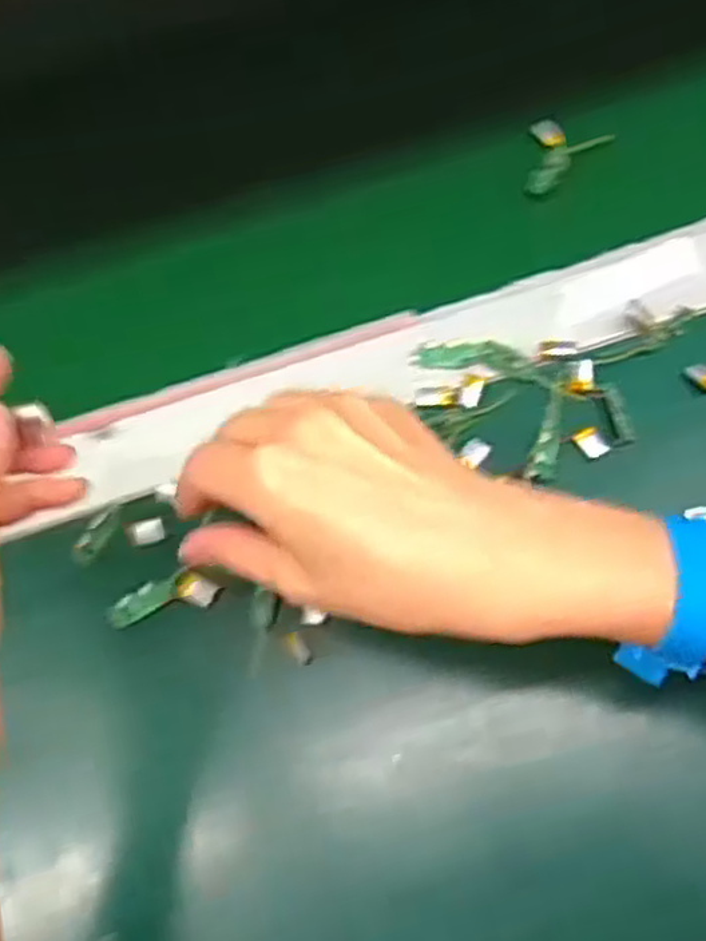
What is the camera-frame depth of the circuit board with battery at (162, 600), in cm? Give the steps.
Opposite edges: (108, 613), (219, 584)
Real size across the view ≈ 5.2 cm
Size in the image = sqrt((219 - 108)^2 + (613 - 584)^2) = 115 px
Focal length ≈ 900 px
Depth = focal length * real size / size in the image = 900 * 5.2 / 115 = 40.7 cm
